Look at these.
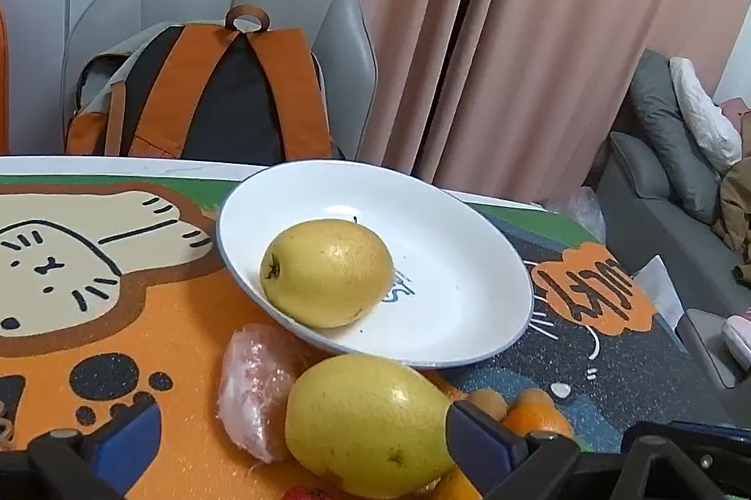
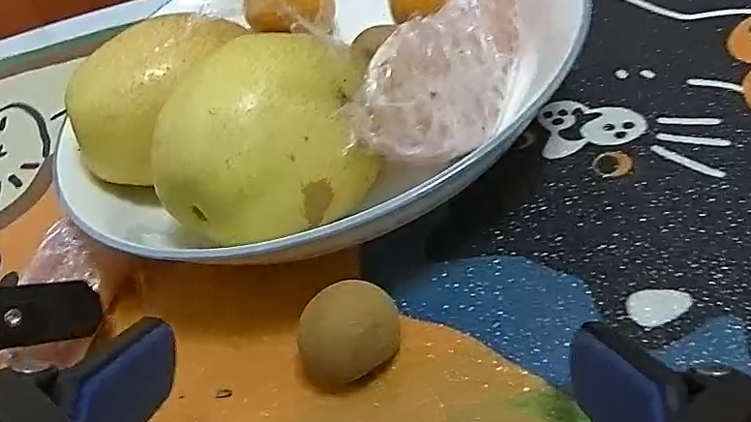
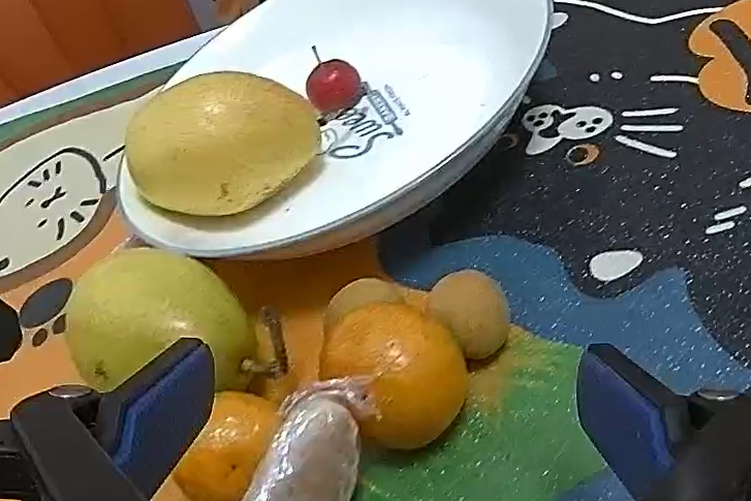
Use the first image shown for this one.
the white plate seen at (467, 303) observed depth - 334 millimetres
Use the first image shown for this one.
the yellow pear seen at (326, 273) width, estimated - 68 millimetres
